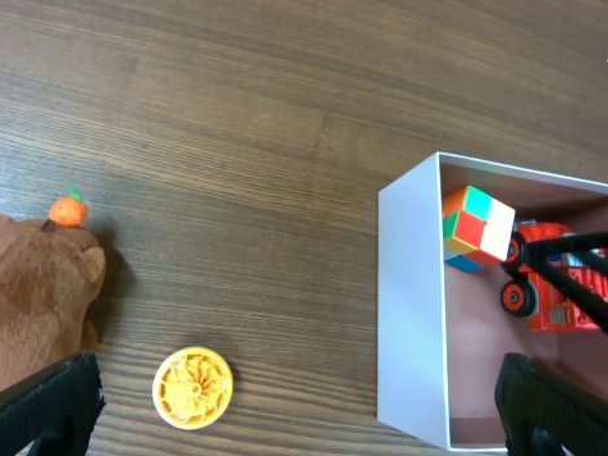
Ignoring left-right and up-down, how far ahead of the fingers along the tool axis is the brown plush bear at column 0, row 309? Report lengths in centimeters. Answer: 9.2 centimeters
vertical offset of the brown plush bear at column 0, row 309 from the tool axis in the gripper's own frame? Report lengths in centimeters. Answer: 5.3 centimeters down
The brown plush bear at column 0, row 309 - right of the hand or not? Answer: no
